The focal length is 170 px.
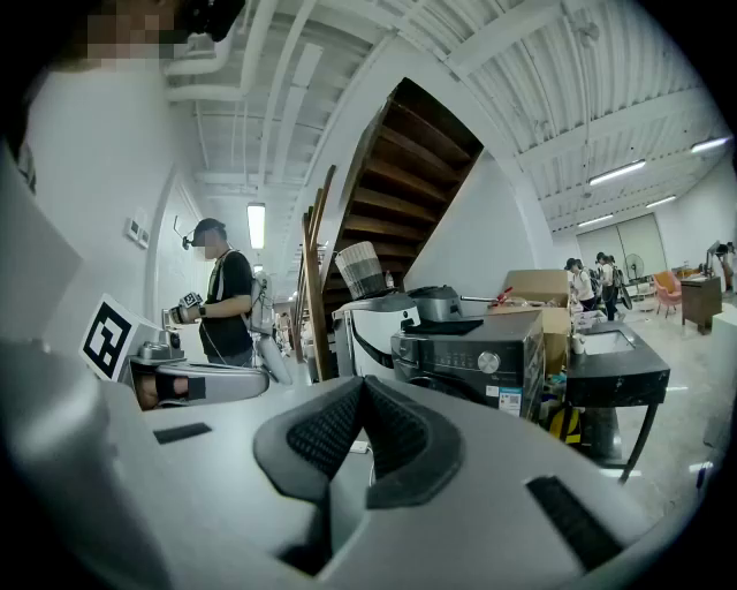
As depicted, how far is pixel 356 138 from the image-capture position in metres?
1.159

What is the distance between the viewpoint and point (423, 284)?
231.5cm

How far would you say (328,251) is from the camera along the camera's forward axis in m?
1.753

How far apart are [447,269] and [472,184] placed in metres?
1.032

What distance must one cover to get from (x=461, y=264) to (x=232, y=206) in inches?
116.12

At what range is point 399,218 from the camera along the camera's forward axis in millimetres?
1857

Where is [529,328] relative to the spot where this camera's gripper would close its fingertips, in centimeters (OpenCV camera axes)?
(53.7, 6.5, 34.3)

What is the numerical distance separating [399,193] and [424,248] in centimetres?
85.5

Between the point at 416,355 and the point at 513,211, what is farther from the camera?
the point at 513,211

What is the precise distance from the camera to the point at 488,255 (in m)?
1.626

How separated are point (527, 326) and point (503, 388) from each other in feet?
0.772

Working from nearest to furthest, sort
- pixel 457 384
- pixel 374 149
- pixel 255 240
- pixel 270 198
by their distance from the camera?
pixel 457 384 → pixel 374 149 → pixel 270 198 → pixel 255 240

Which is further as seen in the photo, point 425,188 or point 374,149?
point 425,188

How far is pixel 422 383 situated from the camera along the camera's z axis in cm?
68.7

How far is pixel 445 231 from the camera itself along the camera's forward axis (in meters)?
1.967

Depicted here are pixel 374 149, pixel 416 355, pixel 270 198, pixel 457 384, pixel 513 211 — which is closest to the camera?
pixel 457 384

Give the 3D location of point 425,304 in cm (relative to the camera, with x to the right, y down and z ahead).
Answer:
(56.0, 11.3, 166.7)

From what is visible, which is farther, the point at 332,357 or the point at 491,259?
the point at 332,357

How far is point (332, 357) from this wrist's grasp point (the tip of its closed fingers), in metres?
2.101

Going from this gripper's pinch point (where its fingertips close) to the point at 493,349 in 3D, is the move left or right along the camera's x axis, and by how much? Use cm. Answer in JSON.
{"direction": "right", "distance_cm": 38.3}

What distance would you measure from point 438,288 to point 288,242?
273.2 cm

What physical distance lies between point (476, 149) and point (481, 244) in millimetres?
1090

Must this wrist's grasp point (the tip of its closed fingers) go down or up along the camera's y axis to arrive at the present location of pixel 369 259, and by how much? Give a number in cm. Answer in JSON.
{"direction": "up", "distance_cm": 32.7}

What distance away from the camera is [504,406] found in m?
0.397

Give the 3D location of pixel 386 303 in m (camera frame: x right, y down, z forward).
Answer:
(0.125, 0.073, 1.224)

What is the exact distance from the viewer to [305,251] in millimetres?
2059

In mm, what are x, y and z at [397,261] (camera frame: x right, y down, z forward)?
(417, -461, 2441)
